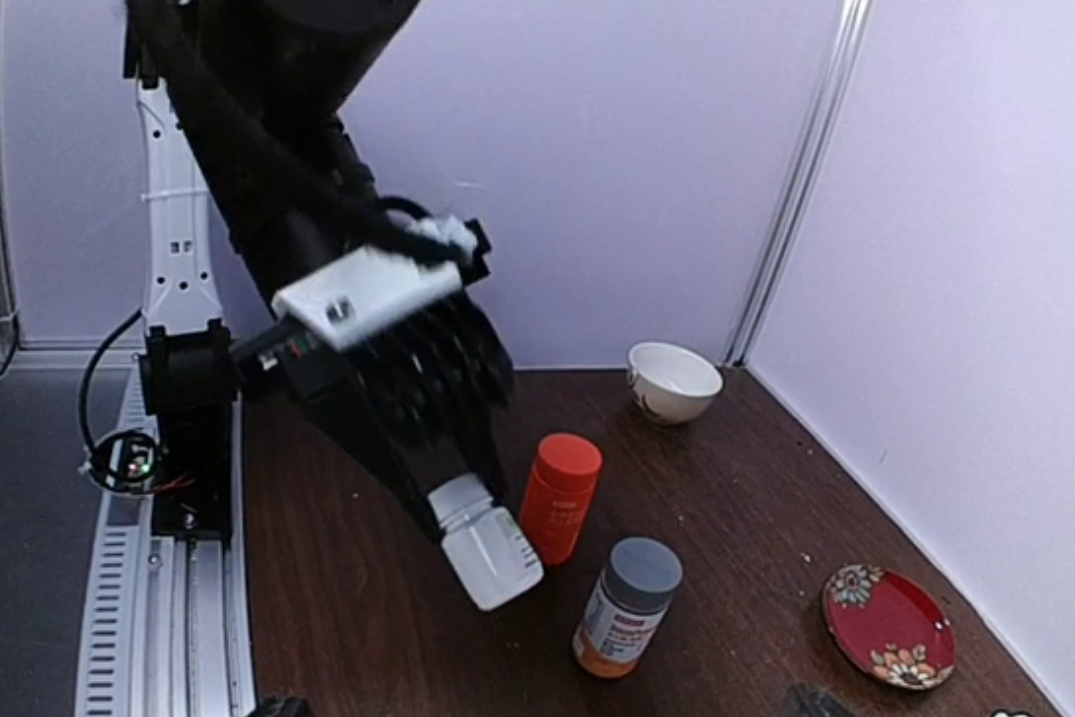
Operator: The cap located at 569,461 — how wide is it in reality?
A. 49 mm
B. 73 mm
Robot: A. 49 mm
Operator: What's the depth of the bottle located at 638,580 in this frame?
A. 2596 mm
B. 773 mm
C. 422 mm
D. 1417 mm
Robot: C. 422 mm
